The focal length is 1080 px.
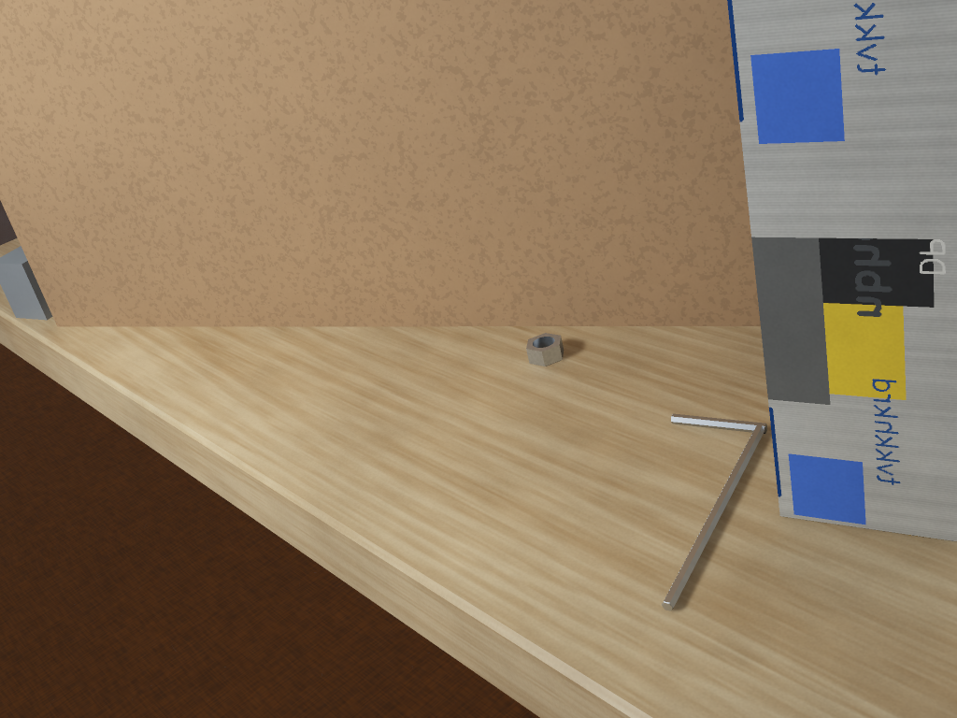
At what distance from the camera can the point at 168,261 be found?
500 mm

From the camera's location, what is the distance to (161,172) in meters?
0.473

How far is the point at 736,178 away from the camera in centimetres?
37.5

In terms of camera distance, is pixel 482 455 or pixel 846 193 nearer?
pixel 846 193

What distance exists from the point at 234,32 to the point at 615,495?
23.6 cm

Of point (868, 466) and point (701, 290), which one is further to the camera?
point (701, 290)

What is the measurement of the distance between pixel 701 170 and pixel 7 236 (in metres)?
3.077

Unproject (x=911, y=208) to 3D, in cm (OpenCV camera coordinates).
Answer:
(9.7, -3.4, 24.2)

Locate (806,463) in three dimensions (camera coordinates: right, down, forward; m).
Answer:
(0.088, 0.028, 0.291)

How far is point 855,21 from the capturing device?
22.7 cm

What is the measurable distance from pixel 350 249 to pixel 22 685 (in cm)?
151.5

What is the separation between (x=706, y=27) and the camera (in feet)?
1.156

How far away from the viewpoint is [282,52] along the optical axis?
41.8cm

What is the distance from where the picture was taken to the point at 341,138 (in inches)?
16.87

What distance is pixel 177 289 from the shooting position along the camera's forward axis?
1.664 feet

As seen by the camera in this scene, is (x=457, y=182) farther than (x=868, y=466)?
Yes

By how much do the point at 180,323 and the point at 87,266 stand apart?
2.12 inches
